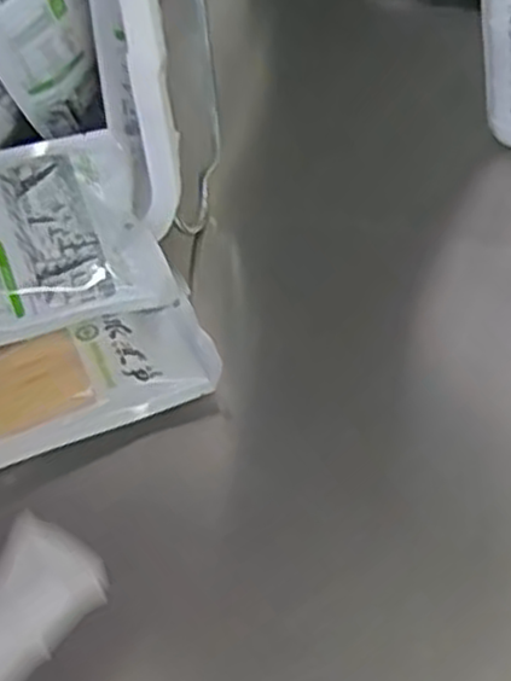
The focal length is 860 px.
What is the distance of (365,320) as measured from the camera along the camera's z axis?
95.5 cm

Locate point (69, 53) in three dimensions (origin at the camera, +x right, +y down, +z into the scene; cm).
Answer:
(-14.6, -22.4, 76.2)

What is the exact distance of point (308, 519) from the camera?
93.4cm

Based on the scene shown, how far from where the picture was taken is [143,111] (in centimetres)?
71.2

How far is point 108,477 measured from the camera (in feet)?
2.282

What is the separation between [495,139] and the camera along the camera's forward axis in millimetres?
845

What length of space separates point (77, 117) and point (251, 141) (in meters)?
0.443

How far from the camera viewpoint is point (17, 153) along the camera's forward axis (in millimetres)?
736

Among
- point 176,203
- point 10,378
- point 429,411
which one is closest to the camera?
point 10,378

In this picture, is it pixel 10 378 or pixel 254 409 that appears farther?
pixel 254 409

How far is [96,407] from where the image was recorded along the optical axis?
655 mm

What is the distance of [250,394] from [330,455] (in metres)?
0.113

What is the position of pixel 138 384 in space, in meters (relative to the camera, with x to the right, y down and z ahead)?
(-0.087, 0.035, 0.664)

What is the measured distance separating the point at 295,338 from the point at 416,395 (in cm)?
14.9

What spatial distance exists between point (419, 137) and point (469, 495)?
372mm

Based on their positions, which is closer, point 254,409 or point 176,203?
point 176,203

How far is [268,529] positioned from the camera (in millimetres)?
932

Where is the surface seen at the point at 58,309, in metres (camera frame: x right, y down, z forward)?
(-0.151, -0.020, 0.698)

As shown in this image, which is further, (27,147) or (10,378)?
(27,147)

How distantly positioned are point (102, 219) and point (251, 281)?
26.3cm

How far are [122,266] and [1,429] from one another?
0.166 m

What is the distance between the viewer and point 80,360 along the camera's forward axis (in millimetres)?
678

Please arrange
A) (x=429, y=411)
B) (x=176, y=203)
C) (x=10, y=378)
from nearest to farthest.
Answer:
(x=10, y=378) → (x=176, y=203) → (x=429, y=411)
